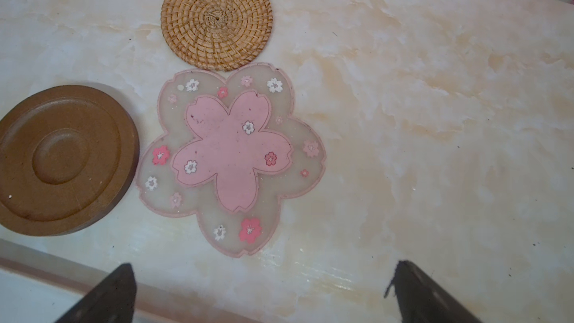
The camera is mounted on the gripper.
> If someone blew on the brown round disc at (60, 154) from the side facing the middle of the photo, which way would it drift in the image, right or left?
Left.
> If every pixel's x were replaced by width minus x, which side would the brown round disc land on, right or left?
Right.
